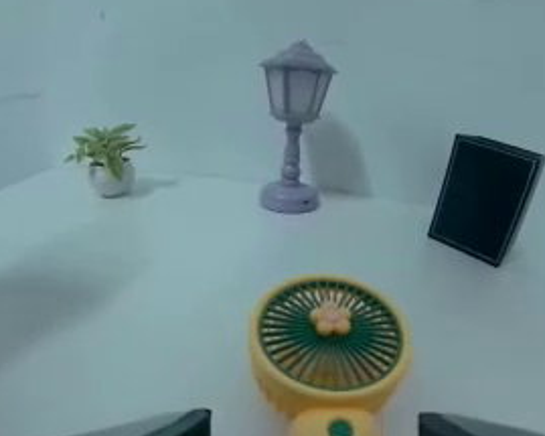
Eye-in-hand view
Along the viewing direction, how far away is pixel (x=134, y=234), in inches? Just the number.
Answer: 12.4
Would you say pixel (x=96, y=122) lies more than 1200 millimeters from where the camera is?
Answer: nope
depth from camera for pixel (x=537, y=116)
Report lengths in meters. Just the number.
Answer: 0.323
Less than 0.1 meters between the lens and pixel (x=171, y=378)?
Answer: nope
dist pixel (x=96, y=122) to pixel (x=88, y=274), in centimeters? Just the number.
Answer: 35.3
